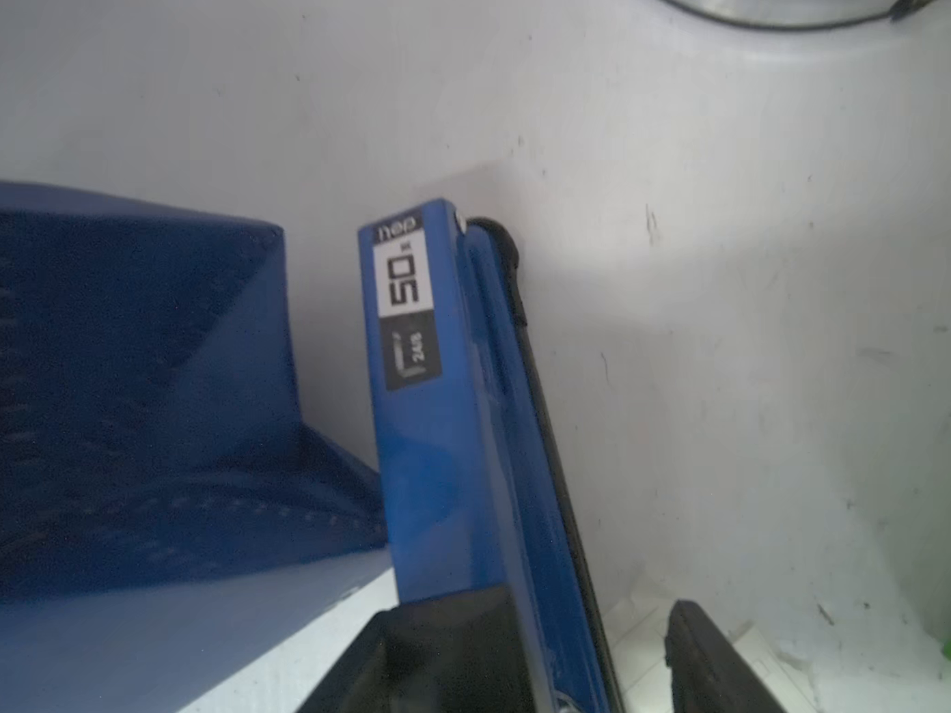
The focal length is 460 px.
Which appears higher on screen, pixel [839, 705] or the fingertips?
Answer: The fingertips
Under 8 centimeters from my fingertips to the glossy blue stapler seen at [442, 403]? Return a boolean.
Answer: True
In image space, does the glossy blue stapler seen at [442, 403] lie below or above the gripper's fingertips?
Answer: Above
